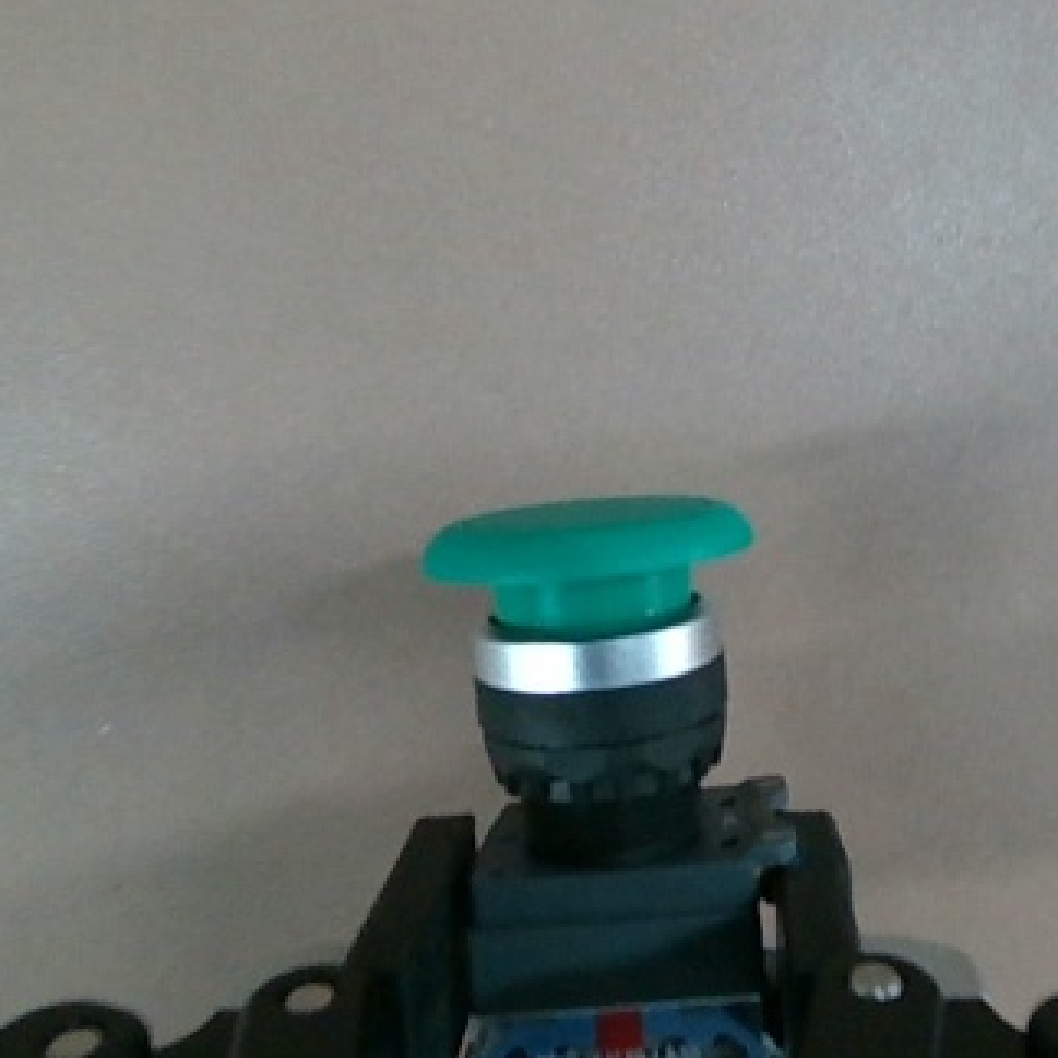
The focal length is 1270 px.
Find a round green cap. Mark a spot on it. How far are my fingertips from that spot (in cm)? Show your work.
Where the fingertips would meet: at (621, 882), depth ≈ 16.4 cm
Round green cap: at (591, 551), depth ≈ 13.9 cm
Forward = object depth − fingertip depth = 13.9 − 16.4 = -2.5 cm
Right of the fingertips ≈ -0.2 cm
Down from the fingertips ≈ -4.5 cm
Total distance = √(forward² + right² + down²) = √((-2.5)² + (-0.2)² + (-4.5)²) = 5.2 cm
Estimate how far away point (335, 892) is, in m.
0.220
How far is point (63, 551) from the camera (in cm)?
21.9
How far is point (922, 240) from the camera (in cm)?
21.4
